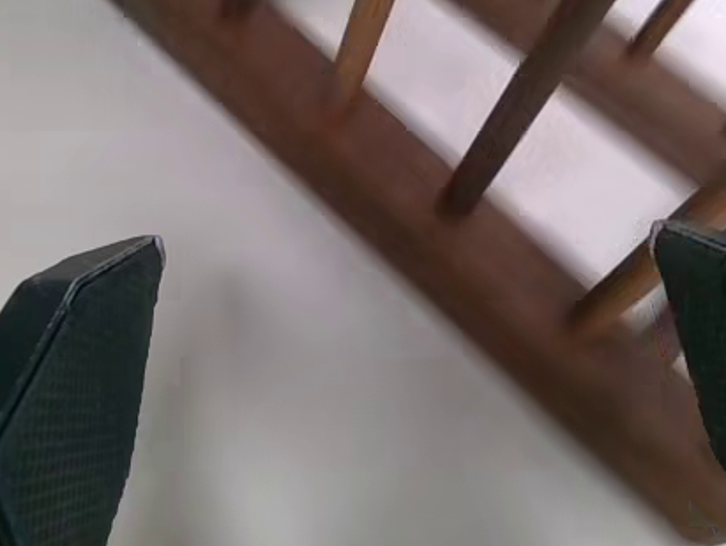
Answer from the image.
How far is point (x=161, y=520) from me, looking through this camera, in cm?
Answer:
Depth: 11.8 centimetres.
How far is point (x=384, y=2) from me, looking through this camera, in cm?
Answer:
Depth: 14.8 centimetres.
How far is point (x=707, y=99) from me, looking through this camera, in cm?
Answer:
Depth: 22.6 centimetres.
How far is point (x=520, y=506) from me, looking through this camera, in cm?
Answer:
Depth: 14.0 centimetres.
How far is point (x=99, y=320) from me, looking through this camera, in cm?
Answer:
Depth: 7.8 centimetres.
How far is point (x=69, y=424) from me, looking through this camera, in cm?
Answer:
Depth: 7.0 centimetres.
